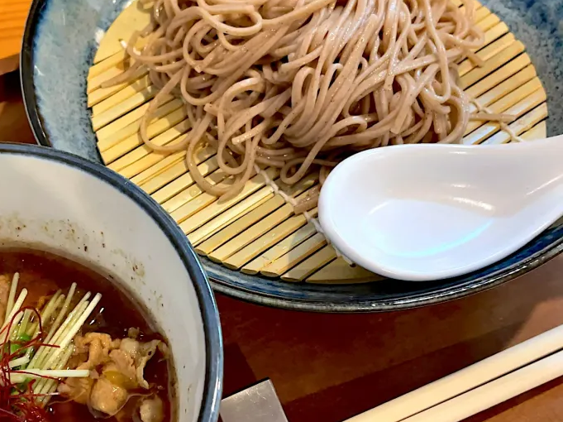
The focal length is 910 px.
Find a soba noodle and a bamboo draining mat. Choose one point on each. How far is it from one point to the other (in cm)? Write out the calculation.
Soba noodle: at (300, 58), depth ≈ 34.4 cm
Bamboo draining mat: at (259, 208), depth ≈ 33.9 cm
Gap in the image plane ≈ 5.9 cm
Depth gap = 34.4 - 33.9 = 0.5 cm
Straight-line distance = √(gap in the image plane² + depth gap²) = √(5.9² + 0.5²) = 5.9 cm
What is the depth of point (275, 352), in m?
0.31
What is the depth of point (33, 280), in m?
0.29
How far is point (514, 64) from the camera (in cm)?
36.8
